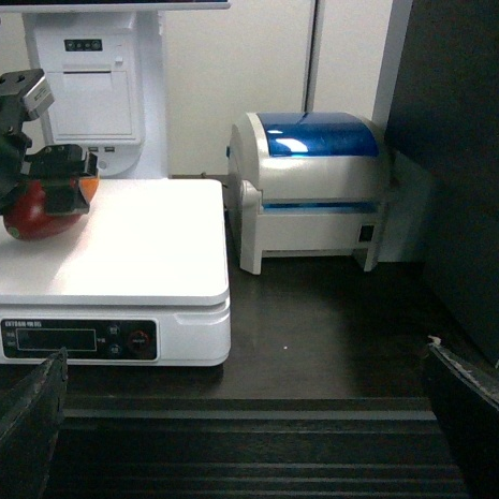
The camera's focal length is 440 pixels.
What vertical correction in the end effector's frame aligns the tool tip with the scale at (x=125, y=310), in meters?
0.140 m down
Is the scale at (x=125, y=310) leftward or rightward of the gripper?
left
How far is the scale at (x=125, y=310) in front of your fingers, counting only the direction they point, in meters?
0.214 m
